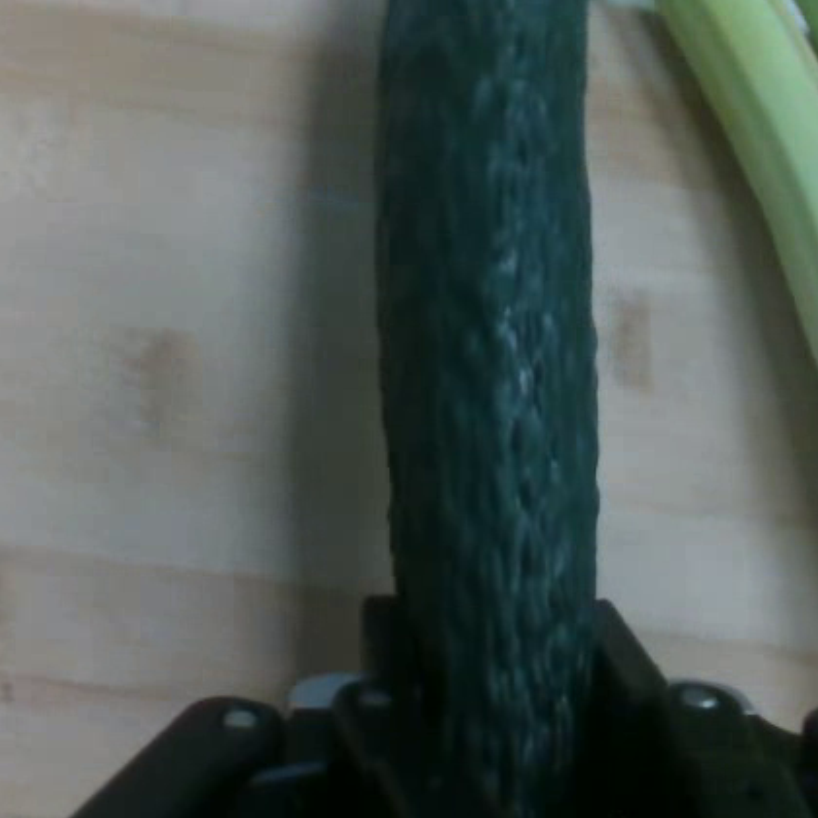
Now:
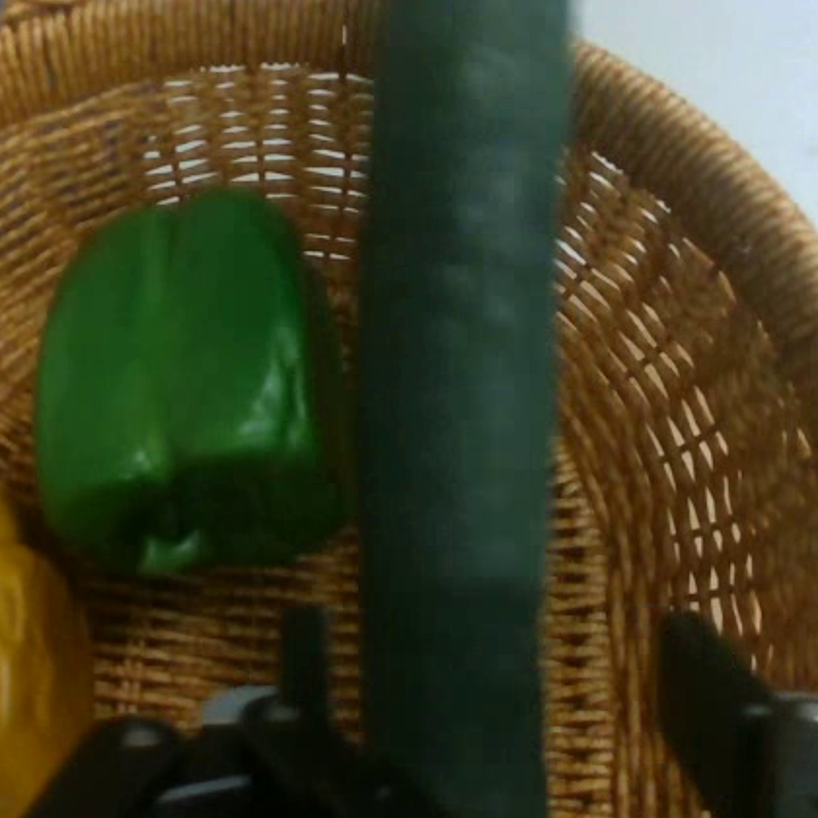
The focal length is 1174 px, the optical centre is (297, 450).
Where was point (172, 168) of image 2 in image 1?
out of view
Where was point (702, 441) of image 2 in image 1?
out of view
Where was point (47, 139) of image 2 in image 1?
out of view
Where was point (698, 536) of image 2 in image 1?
out of view
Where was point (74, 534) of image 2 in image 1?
out of view
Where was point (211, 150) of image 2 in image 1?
out of view
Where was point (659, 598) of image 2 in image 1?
out of view
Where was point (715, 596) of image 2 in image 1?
out of view
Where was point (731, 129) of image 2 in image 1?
out of view
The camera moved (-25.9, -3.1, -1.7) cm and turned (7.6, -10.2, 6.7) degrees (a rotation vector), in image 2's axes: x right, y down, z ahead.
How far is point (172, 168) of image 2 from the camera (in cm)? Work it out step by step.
In image 1: out of view, so can't triangulate
Depth by eye ≈ 30.4 cm
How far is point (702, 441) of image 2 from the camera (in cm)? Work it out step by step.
In image 1: out of view, so can't triangulate
Depth by eye ≈ 25.3 cm
